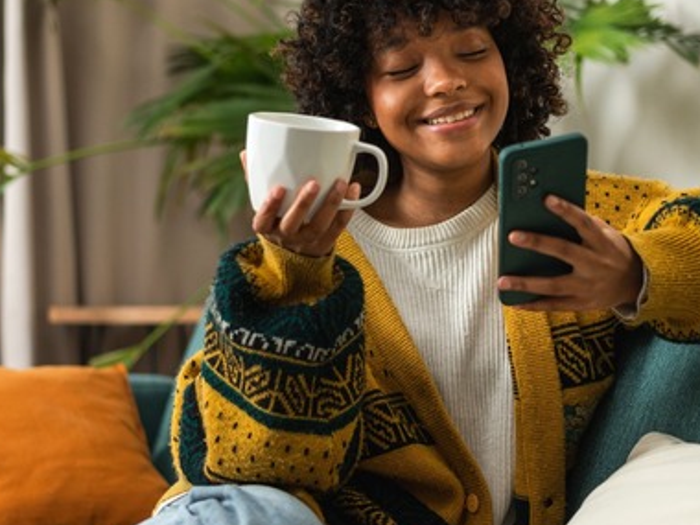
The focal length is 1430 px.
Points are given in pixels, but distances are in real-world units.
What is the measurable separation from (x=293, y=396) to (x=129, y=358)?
1.74 m

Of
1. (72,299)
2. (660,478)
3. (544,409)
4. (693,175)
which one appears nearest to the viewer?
(660,478)

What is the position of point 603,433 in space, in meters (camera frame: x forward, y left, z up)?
(1.47, -0.26, -0.18)

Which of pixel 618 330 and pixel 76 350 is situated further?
pixel 76 350

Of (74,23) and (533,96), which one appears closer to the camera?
(533,96)

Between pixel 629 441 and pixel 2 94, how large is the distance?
2.04 m

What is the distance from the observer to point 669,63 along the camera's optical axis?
2.73m

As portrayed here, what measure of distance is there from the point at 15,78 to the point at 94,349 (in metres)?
0.63

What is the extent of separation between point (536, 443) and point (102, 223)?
6.38 ft

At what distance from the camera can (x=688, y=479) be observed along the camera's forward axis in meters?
1.09

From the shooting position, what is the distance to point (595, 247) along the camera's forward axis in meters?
1.27

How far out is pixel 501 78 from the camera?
61.2 inches

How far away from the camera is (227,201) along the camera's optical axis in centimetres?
299

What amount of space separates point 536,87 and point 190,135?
4.24ft

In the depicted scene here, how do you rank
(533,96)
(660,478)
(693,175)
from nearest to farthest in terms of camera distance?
(660,478), (533,96), (693,175)

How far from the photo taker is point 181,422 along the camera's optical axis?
1439mm

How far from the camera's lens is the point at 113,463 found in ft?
6.80

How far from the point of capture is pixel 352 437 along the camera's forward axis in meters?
1.34

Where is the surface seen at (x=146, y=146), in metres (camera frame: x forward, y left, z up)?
(3.11, 0.44, 0.25)

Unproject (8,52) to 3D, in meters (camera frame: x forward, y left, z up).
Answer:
(3.02, 0.72, 0.44)

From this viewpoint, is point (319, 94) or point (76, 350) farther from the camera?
point (76, 350)

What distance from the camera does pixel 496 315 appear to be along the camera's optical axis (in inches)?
58.8

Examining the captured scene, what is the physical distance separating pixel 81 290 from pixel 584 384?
192 centimetres
